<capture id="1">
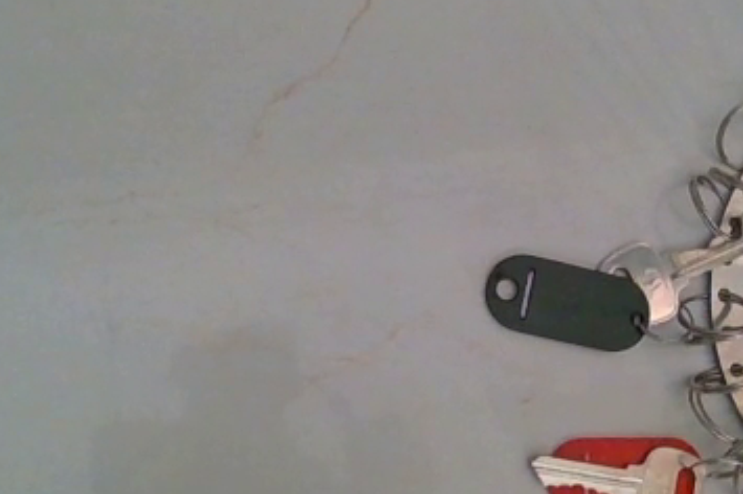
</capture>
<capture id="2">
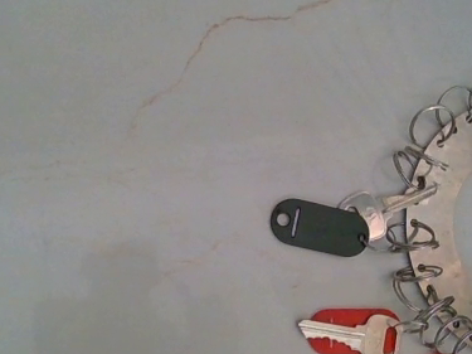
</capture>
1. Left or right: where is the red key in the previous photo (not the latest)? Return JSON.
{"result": "right"}
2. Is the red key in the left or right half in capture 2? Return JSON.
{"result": "right"}
